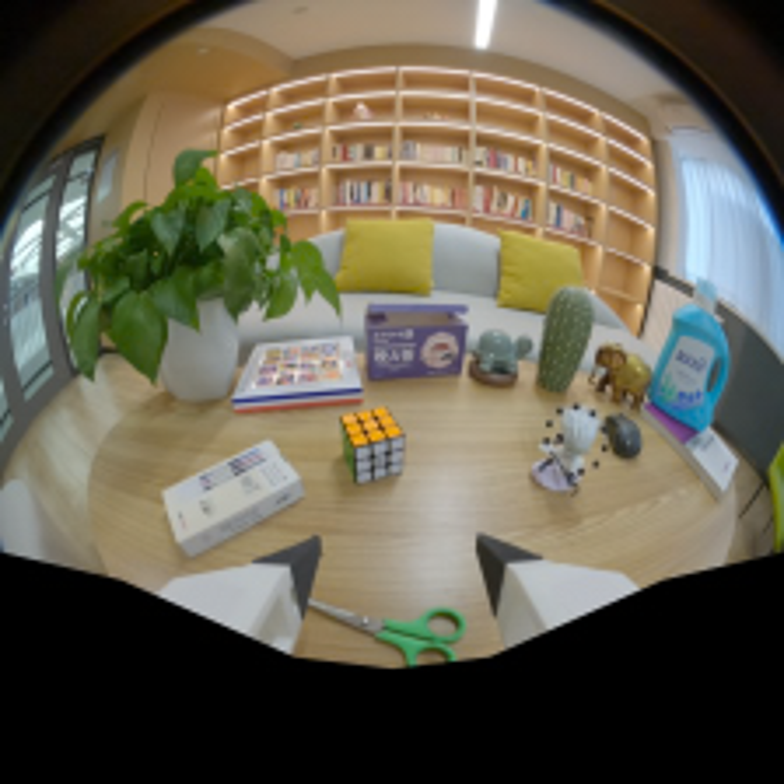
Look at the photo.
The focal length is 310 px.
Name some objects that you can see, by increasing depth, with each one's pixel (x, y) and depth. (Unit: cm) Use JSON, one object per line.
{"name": "white box", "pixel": [537, 596], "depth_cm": 6.6}
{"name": "green scissors", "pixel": [411, 638], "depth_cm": 16.7}
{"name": "potted green plant", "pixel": [173, 281], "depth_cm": 25.0}
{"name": "white box", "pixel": [239, 491], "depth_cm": 25.6}
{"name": "dalmatian dog figurine", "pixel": [561, 470], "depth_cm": 28.3}
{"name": "rubik's cube", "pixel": [372, 442], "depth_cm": 28.6}
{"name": "black computer mouse", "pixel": [624, 435], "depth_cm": 33.4}
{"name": "green cactus", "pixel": [568, 316], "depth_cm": 40.8}
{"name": "golden elephant figurine", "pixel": [624, 376], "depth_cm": 42.3}
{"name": "book", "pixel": [288, 372], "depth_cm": 45.4}
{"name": "purple box", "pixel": [404, 341], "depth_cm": 46.0}
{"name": "yellow pillow", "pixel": [533, 271], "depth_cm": 109.7}
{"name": "yellow pillow", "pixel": [393, 257], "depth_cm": 113.4}

